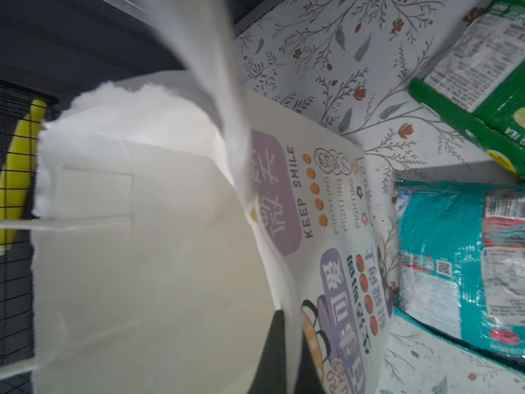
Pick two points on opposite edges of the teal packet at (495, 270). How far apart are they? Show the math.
Actual size ≈ 13.9 cm
Edge pixels: (492, 359), (498, 185)
Apparent size = √((498 − 492)² + (359 − 185)²) = 174 px
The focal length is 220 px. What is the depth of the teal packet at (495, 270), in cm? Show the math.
Distance from the camera = focal length × actual size / apparent size = 220 × 13.9 / 174 = 17.6 cm
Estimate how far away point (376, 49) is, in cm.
26.8
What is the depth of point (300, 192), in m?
0.153
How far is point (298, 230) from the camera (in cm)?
14.1
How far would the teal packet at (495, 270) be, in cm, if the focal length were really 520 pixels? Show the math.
Distance from the camera = focal length × actual size / apparent size = 520 × 13.9 / 174 = 41.5 cm
